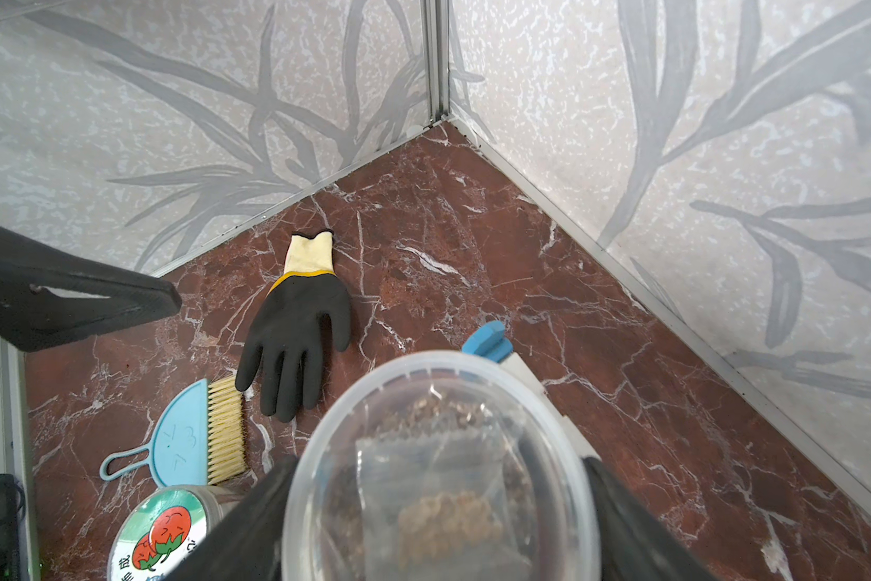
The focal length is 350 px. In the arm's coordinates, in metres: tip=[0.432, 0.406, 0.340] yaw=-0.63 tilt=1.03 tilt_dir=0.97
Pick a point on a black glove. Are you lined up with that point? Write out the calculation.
Black glove: pixel (310, 295)
Where the gripper would land if it went straight down: (439, 470)
Error right in the picture ≈ -0.188 m
Error up in the picture ≈ 0.215 m
Picture right, in the arm's axes = (cos(yaw), sin(yaw)) = (cos(-0.63), sin(-0.63)) = (0.808, -0.589)
Picture up, in the arm's axes = (-sin(yaw), cos(yaw)) = (0.589, 0.808)
Move = error right × picture right + error up × picture up = -0.188 × (0.808, -0.589) + 0.215 × (0.589, 0.808) = (-0.025, 0.284) m
Goal = tip + move = (0.432, 0.406) + (-0.025, 0.284) = (0.407, 0.690) m
Distance to move = √((-0.025)² + 0.284²) = 0.285 m
Lined up (within 0.02 m)? 0.285 ≥ 0.02, so no
